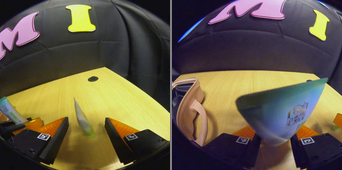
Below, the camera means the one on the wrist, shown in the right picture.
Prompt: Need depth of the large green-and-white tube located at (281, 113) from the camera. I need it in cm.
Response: Roughly 4.2cm from the viewpoint.

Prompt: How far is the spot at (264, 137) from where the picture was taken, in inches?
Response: 2.4in.

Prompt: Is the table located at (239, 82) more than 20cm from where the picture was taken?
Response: yes

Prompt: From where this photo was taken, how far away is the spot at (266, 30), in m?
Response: That's 0.260m.

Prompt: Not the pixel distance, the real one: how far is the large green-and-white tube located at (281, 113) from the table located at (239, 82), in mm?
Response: About 289mm apart.

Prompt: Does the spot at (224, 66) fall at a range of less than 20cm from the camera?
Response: no

